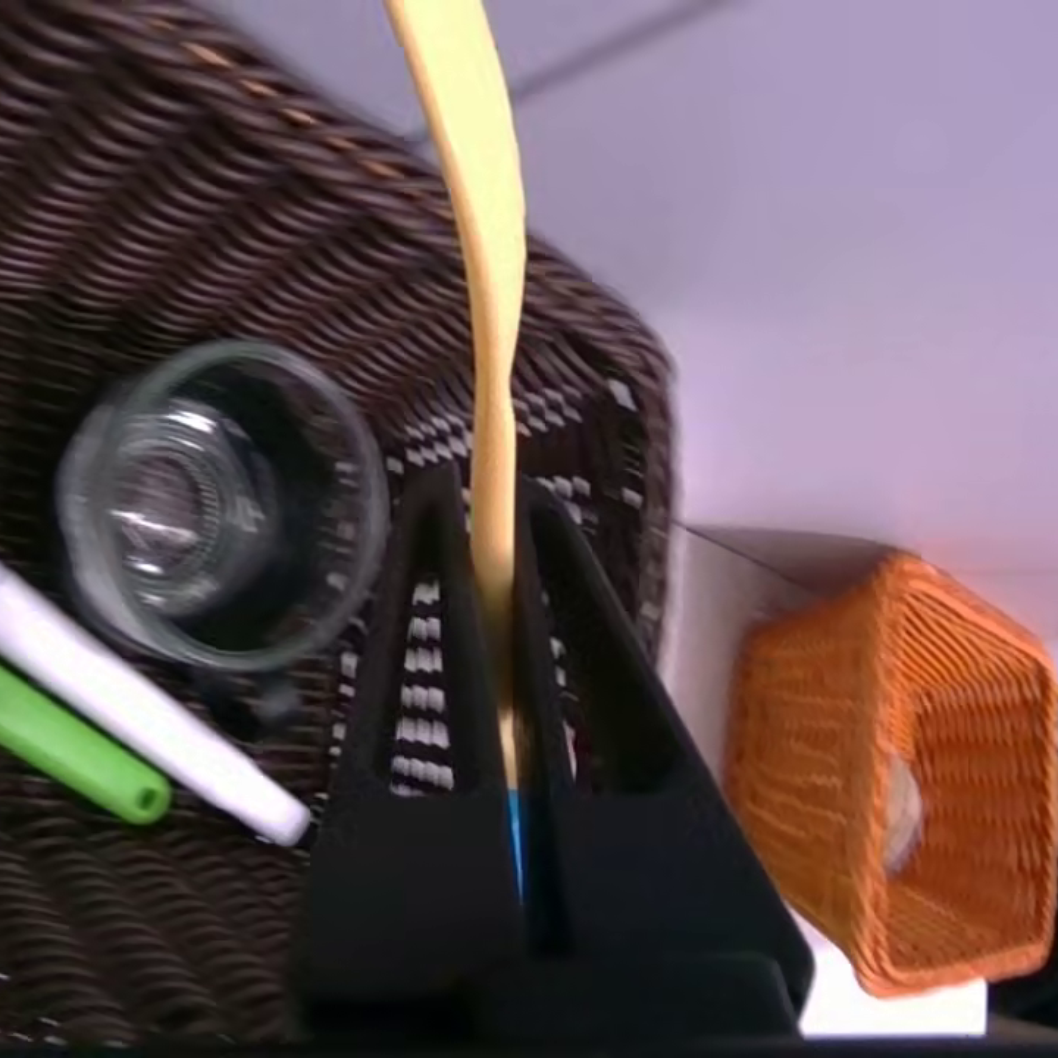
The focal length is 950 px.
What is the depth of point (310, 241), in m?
0.215
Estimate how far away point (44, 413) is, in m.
0.241
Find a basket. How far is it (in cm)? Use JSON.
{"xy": [891, 678], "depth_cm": 41.5}
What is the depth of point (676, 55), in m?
0.171
